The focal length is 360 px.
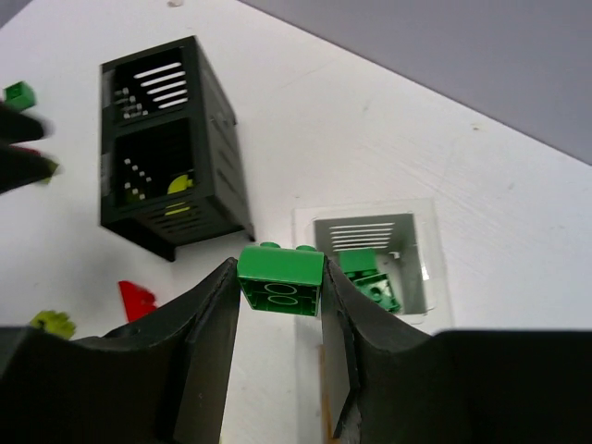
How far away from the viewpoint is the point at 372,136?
0.45 m

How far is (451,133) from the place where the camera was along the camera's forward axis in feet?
1.41

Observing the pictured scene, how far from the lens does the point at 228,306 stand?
0.384 ft

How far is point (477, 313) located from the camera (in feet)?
1.17

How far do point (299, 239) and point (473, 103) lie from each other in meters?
0.30

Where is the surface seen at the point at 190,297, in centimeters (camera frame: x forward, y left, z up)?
(10.1, 3.0, -1.9)

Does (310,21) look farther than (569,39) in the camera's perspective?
Yes

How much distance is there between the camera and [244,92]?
0.50 meters

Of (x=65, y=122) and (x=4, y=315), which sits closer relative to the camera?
(x=4, y=315)

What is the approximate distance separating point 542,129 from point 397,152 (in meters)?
0.16

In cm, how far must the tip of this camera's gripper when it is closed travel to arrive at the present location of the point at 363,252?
18.0

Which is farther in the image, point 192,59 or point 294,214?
point 192,59

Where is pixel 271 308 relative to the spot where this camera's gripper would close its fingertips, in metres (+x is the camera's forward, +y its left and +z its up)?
(0.010, 0.005, -0.019)

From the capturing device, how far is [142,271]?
1.419ft

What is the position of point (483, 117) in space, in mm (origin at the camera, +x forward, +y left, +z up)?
(430, -224, 131)

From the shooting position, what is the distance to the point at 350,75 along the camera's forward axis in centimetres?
48.2

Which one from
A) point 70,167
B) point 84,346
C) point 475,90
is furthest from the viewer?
point 70,167

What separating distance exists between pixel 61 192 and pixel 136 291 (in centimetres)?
21.5

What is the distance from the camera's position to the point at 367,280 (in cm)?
31.9

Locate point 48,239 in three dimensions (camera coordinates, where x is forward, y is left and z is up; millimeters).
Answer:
(471, 325, -15)

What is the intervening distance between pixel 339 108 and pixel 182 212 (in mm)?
248

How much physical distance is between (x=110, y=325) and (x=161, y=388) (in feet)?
1.35

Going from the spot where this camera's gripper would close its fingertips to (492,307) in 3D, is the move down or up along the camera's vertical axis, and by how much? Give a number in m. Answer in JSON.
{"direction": "down", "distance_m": 0.063}

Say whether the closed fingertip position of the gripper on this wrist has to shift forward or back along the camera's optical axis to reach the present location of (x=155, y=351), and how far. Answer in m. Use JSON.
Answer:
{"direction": "back", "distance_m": 0.091}

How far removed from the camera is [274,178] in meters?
0.45

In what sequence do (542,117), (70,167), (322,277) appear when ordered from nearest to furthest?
(322,277) → (542,117) → (70,167)

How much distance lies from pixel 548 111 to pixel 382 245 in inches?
9.05
